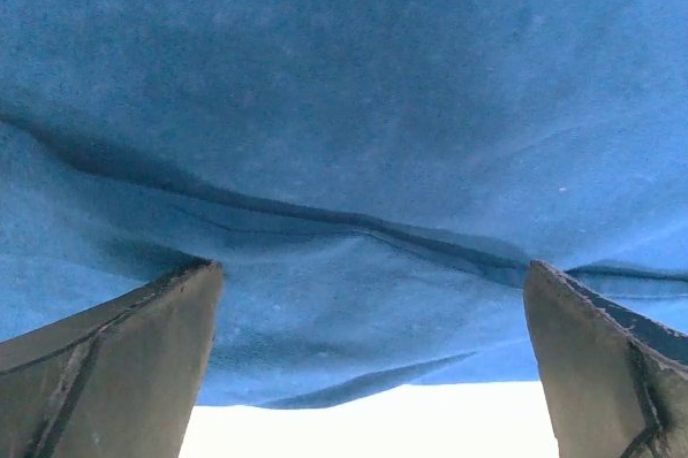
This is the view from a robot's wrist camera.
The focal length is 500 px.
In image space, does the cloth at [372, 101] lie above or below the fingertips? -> above
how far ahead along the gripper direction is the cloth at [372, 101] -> about 22 millimeters
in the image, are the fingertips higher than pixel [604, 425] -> yes
